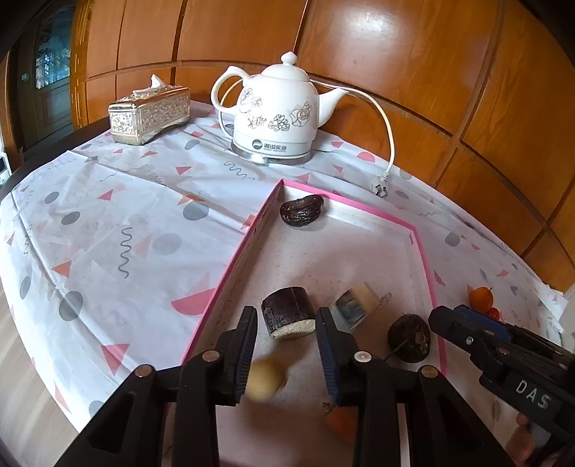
**Under 21 cm from the camera, the dark round fruit at x=410, y=338?
1. Yes 2. No**
1

**Depth order question: does the pink-rimmed tray at x=235, y=261 come after the yellowish fruit at x=265, y=378 going away from the camera?
1. No 2. Yes**
2

**What's the depth of the dark wrinkled fruit at x=302, y=210 in this frame?
1. 11.7 cm 2. 23.2 cm**
2

**Could you check if the point at x=266, y=301 is closer to the camera than 10 cm?
1. Yes 2. No**
2

**What's the distance from my viewpoint to the silver tissue box at x=150, y=113?
1. 34.8 cm 2. 17.0 cm**
1

